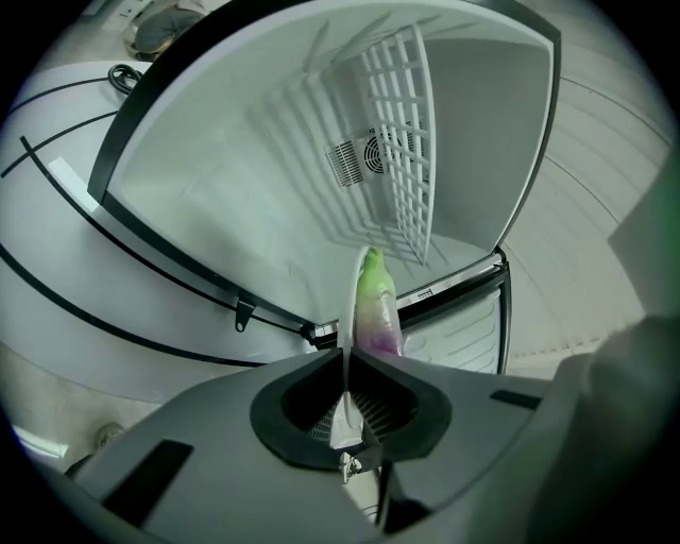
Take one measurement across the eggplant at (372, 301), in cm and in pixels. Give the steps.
True size: about 2.9 cm
Opposite edges: (356, 301), (395, 301)
Size in pixels = 395 - 356 = 39 px
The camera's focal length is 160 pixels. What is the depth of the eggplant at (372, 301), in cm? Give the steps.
Distance from the camera = focal length * true size / size in pixels = 160 * 2.9 / 39 = 11.9 cm
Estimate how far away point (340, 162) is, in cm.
27.7
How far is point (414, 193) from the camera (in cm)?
22.7
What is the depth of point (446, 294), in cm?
28.4
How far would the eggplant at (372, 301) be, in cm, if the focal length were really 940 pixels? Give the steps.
Distance from the camera = focal length * true size / size in pixels = 940 * 2.9 / 39 = 69.9 cm
